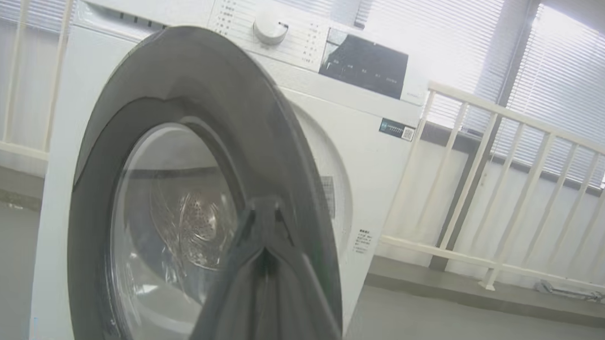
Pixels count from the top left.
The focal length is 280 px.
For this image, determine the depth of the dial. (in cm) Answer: 43 centimetres
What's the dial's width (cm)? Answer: 6 centimetres
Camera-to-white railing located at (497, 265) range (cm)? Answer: 163 centimetres
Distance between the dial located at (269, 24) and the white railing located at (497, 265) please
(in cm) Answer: 196 centimetres
